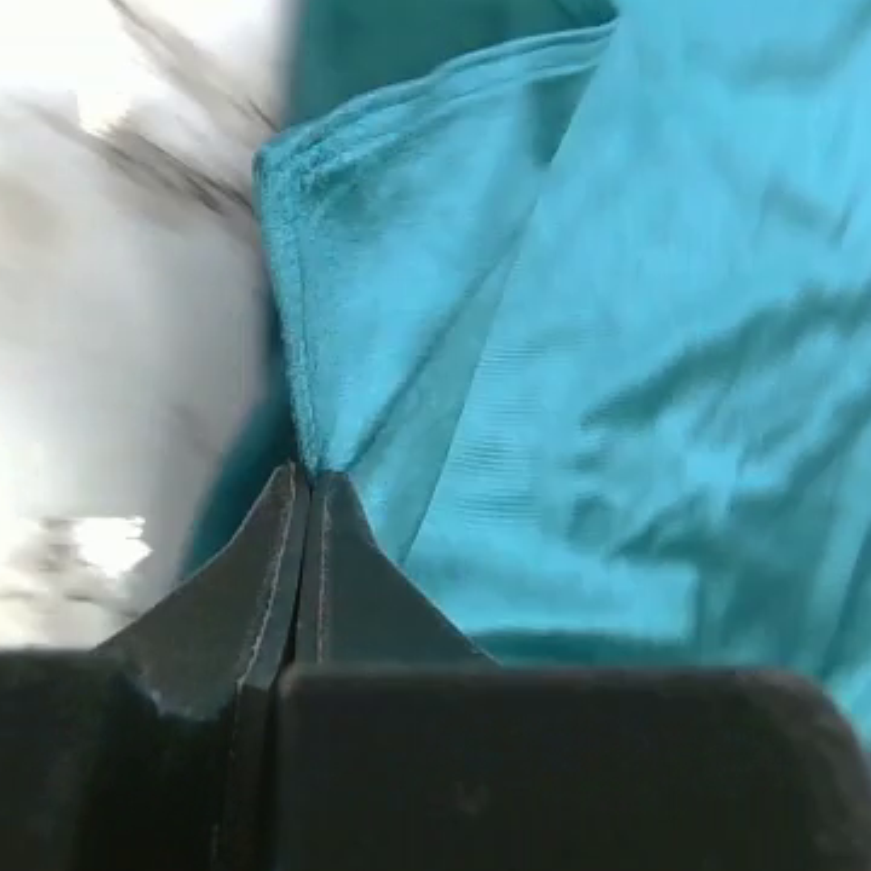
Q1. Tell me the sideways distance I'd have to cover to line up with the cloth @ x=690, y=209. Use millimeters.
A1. Maybe 97 millimeters to the right.

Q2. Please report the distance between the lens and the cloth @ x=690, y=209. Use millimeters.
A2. It's roughly 255 millimeters from the lens.

